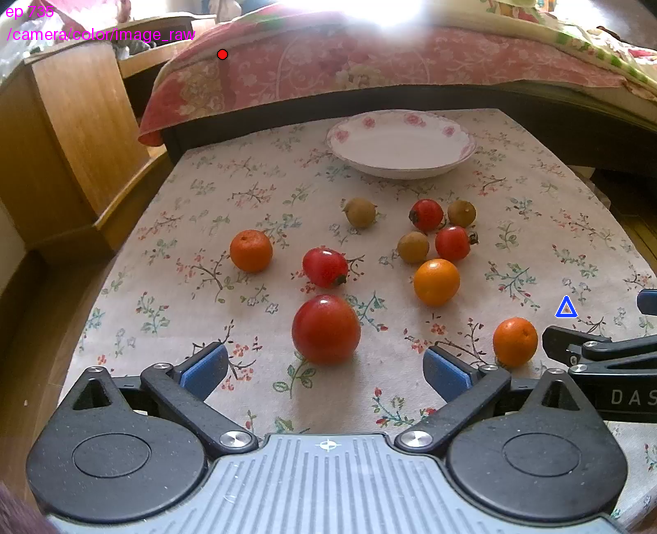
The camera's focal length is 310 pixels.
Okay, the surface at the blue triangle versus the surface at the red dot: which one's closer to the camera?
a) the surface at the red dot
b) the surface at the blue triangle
b
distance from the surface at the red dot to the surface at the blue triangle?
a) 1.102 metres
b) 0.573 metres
b
